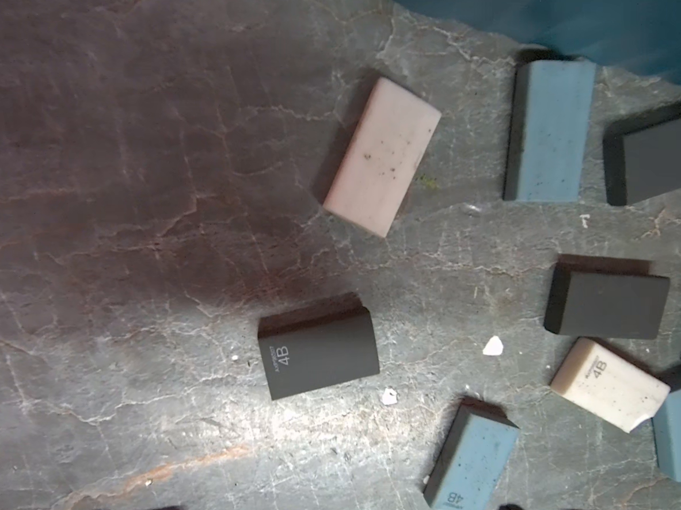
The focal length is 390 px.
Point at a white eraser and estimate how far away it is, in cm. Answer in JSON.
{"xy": [597, 378], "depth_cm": 16.2}
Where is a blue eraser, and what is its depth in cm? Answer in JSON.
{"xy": [551, 105], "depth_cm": 13.7}
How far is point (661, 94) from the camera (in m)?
0.15
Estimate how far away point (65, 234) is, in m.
0.14
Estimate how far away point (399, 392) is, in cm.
16.6
